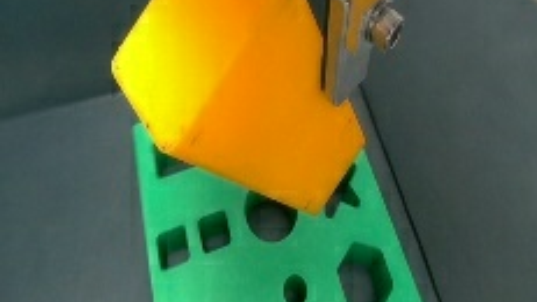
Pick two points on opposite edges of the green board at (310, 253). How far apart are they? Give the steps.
True span ~ 23.3 cm
Edges: (152, 273), (399, 243)
Span in pixels = sqrt((399 - 152)**2 + (273 - 243)**2) = 249 px
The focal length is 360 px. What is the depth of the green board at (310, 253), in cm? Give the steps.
Depth = focal length * true span / span in pixels = 360 * 23.3 / 249 = 33.7 cm
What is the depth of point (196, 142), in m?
0.12
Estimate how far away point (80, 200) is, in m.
0.39
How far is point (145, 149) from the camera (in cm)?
37.1
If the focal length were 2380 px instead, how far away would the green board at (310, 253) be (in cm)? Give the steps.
Depth = focal length * true span / span in pixels = 2380 * 23.3 / 249 = 222.7 cm
